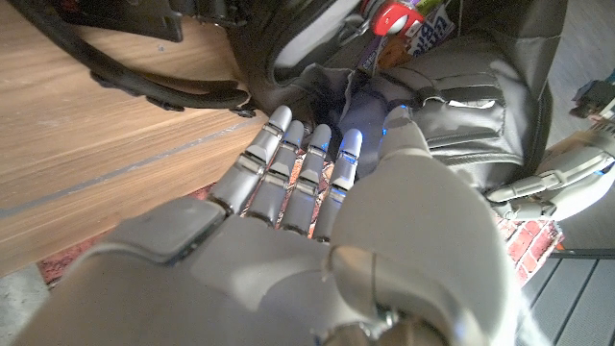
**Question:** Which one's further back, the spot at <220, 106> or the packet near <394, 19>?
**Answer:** the spot at <220, 106>

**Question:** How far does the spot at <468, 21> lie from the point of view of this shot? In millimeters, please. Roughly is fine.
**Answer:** ~338 millimeters

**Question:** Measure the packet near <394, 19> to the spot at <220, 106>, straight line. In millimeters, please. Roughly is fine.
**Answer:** ~228 millimeters

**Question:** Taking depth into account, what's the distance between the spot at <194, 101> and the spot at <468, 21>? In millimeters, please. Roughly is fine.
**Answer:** ~422 millimeters

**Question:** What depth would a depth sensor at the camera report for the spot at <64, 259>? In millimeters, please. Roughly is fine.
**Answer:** ~512 millimeters

